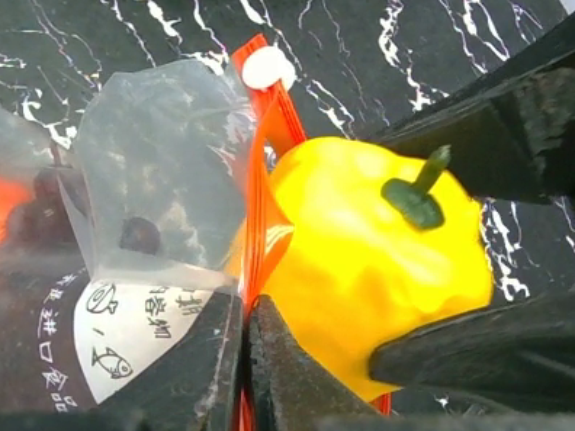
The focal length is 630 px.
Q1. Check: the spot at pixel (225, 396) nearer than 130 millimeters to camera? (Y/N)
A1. Y

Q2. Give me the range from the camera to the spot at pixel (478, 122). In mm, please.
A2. 200

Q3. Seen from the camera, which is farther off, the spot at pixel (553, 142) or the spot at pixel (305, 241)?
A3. spot at pixel (553, 142)

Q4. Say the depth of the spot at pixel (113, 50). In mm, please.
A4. 406

